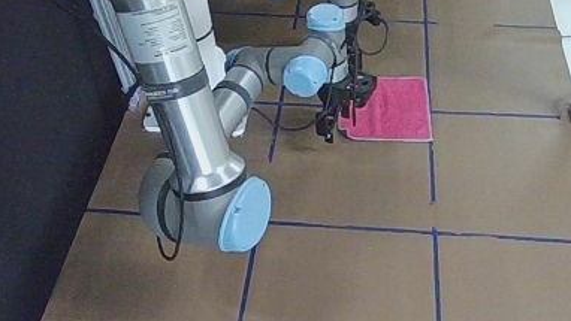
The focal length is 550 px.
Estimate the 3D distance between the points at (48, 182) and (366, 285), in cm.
76.9
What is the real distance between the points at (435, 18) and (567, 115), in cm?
53.5
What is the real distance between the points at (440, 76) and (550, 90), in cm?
30.0
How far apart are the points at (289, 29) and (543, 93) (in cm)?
75.8
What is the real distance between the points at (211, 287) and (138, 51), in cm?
57.0
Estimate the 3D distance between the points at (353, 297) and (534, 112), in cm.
74.5
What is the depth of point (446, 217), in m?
1.262
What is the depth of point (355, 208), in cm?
127.0
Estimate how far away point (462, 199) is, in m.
1.291
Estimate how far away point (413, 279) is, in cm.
116.8
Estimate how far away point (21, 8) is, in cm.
109.2
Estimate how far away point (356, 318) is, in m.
1.113
